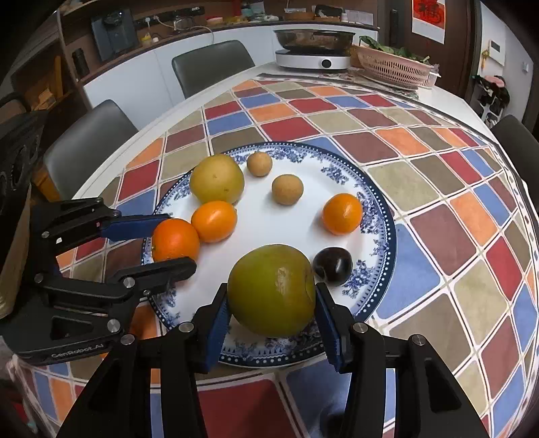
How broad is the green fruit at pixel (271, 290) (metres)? 0.043 m.
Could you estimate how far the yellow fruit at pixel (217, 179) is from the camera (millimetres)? 158 mm.
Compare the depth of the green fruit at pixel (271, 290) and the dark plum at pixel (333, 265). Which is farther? The dark plum.
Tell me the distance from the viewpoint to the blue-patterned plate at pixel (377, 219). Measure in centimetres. 15.3 cm.
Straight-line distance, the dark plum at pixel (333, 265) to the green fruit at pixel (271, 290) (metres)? 0.054 m.
